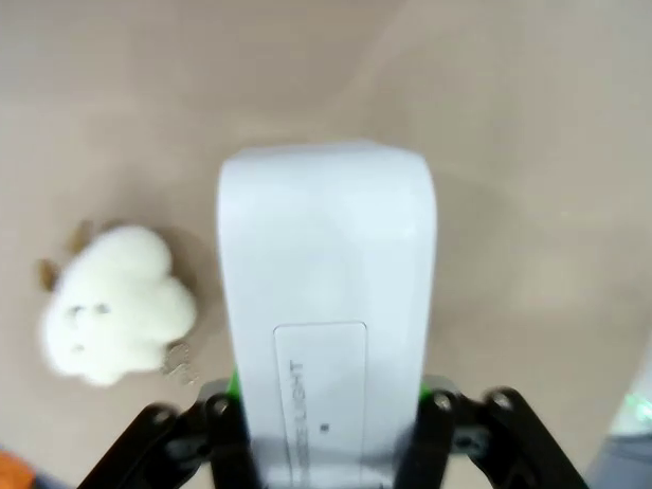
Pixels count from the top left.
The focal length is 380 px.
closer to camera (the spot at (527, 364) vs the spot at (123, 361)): The spot at (123, 361).
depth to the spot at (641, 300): 8.3 in.
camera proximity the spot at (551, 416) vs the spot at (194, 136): The spot at (194, 136).
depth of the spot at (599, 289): 8.2 in.
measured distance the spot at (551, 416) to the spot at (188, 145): 11.7 in.
